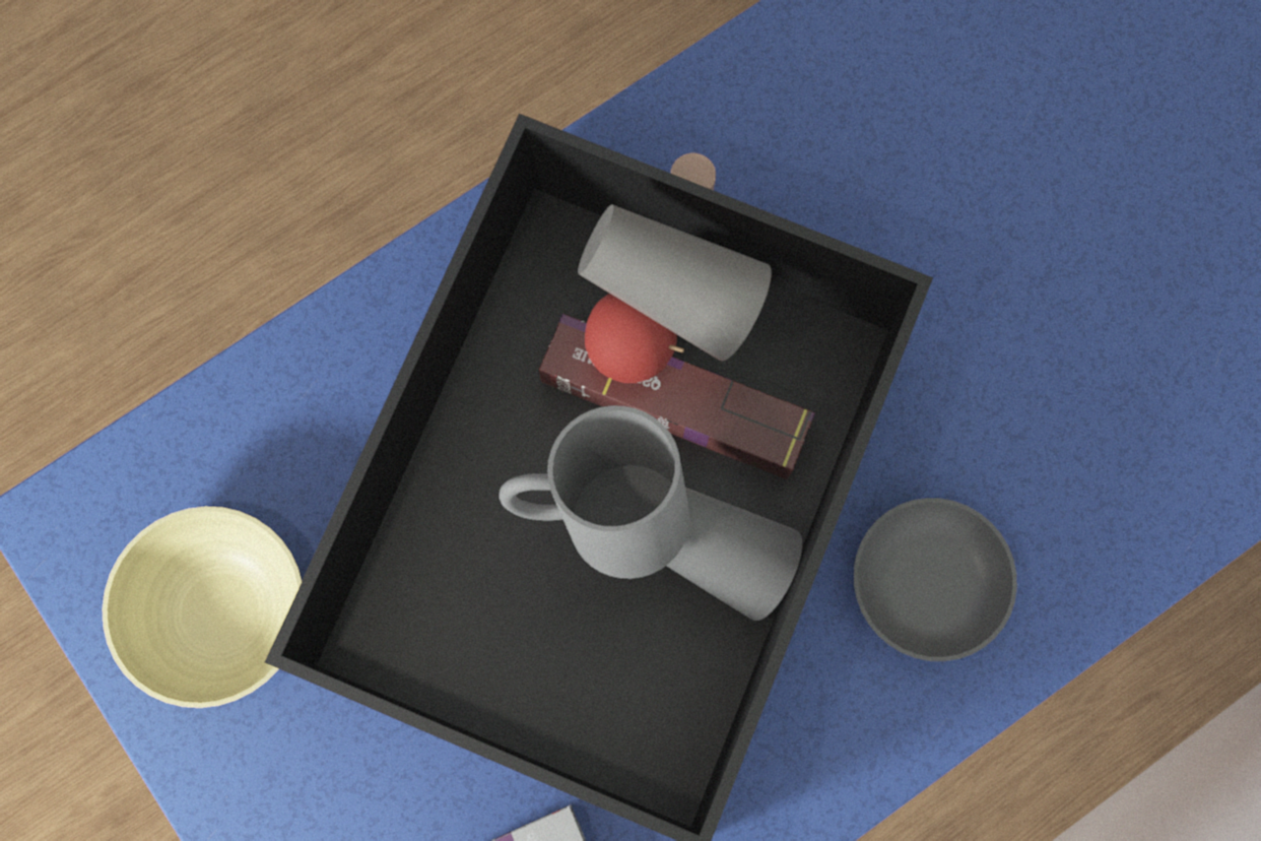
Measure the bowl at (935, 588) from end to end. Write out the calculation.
True span: about 11.3 cm
Opposite edges: (935, 498), (935, 660)
Span in pixels = 660 - 498 = 162 px
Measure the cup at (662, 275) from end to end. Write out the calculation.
True span: about 11.8 cm
Opposite edges: (588, 243), (756, 317)
Span in pixels = sqrt((756 - 588)^2 + (317 - 243)^2) = 184 px
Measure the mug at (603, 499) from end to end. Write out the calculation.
True span: about 9.0 cm
Opposite edges: (574, 542), (656, 421)
Span in pixels = sqrt((656 - 574)^2 + (542 - 421)^2) = 146 px
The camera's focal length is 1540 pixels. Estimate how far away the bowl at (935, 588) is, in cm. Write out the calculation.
Depth = focal length * true span / span in pixels = 1540 * 11.3 / 162 = 107.4 cm
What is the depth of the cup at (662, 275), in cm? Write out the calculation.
Depth = focal length * true span / span in pixels = 1540 * 11.8 / 184 = 98.8 cm
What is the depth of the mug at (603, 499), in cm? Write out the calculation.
Depth = focal length * true span / span in pixels = 1540 * 9.0 / 146 = 94.9 cm
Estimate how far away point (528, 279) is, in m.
1.144
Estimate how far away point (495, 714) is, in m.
1.077
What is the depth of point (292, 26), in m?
1.935
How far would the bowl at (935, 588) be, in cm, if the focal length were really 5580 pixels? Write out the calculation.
Depth = focal length * true span / span in pixels = 5580 * 11.3 / 162 = 389.2 cm
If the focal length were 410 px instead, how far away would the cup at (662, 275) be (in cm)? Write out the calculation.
Depth = focal length * true span / span in pixels = 410 * 11.8 / 184 = 26.3 cm
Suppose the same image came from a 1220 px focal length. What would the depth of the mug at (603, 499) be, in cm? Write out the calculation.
Depth = focal length * true span / span in pixels = 1220 * 9.0 / 146 = 75.2 cm
